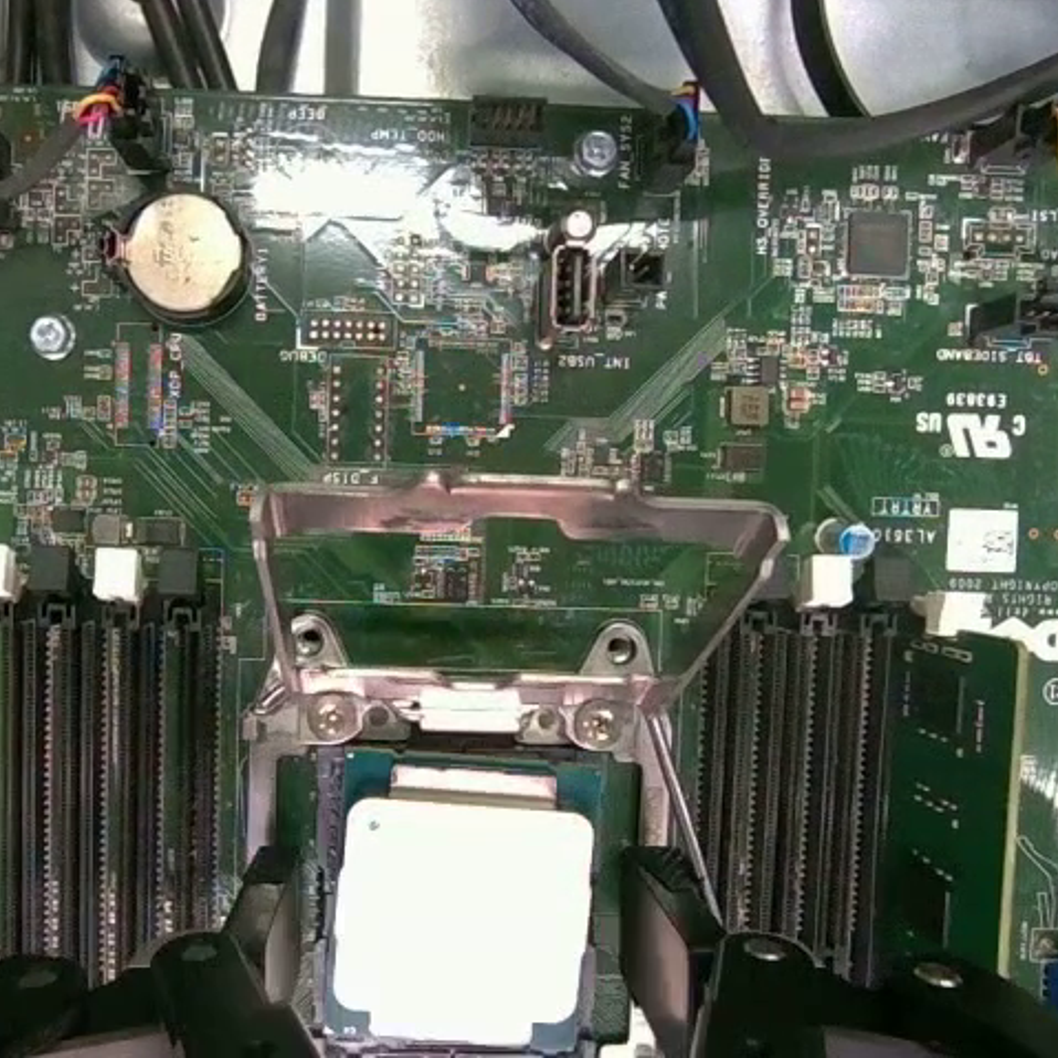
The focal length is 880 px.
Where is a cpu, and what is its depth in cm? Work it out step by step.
Location: (462, 913)
Opposite edges: (333, 914), (589, 932)
Size in the image = √((589 - 333)² + (932 - 914)²) = 257 px
Physical size ≈ 4.5 cm
Distance from the camera = focal length · physical size / size in the image = 880 · 4.5 / 257 = 15.4 cm
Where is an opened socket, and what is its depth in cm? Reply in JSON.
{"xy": [462, 721], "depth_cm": 15.4}
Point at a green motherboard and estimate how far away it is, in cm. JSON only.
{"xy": [438, 330], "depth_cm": 15.7}
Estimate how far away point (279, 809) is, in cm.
15.8
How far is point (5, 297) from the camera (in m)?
0.15
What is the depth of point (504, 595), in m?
0.16
